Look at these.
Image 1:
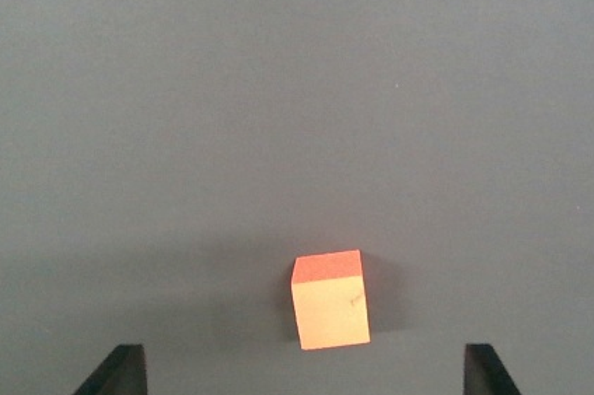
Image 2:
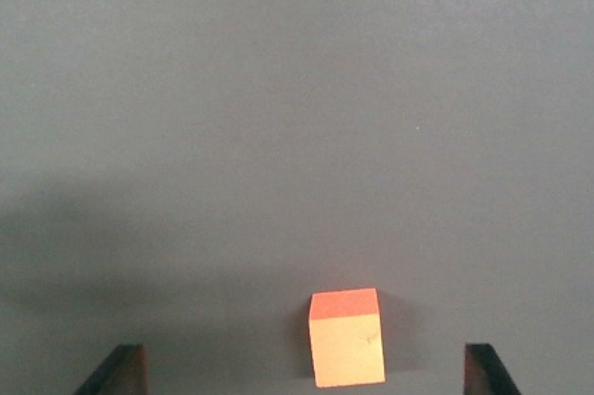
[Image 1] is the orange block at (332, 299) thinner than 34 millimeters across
no
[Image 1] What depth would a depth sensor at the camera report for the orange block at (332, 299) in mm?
462
